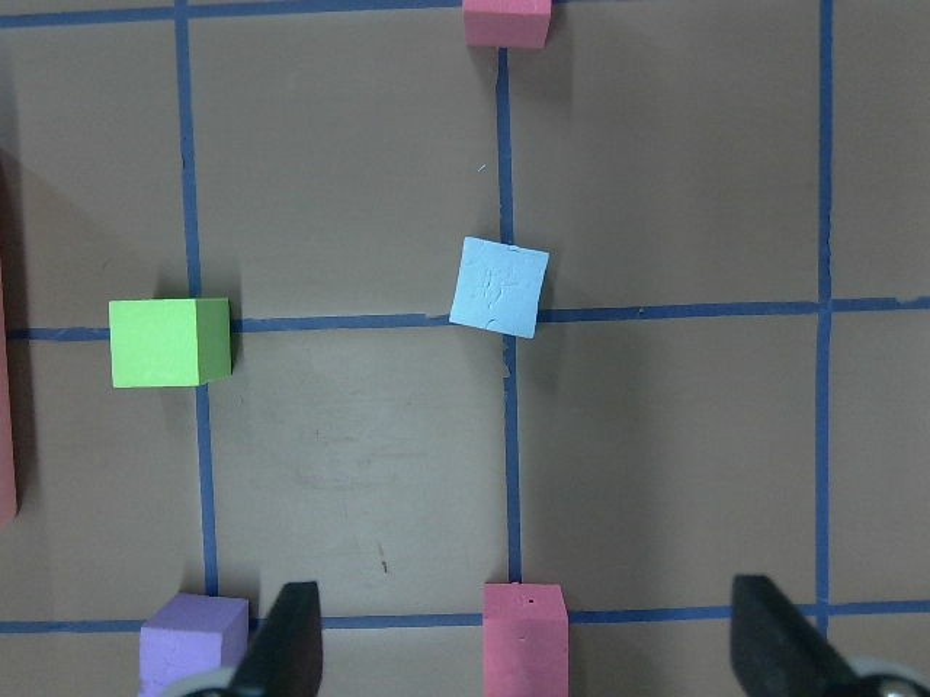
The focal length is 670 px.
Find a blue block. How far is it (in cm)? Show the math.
Pixel: (499, 286)
Endpoints: (491, 329), (507, 245)
Size in the image = √((507 − 491)² + (329 − 245)²) = 86 px
Real size ≈ 5.9 cm
Distance = focal length × real size / size in the image = 670 × 5.9 / 86 = 46.0 cm
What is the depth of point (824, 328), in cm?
51.5
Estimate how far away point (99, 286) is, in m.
0.52
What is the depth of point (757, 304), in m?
0.52
